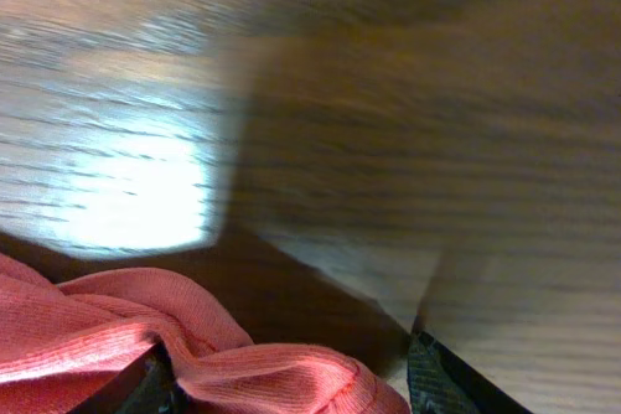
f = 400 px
> What is the up/down distance the TCP must travel in the tool frame to align with the red fabric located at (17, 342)?
1.3 cm up.
> how much do we shift the wrist sideways to center the fingers on the red fabric
5.8 cm to the left.
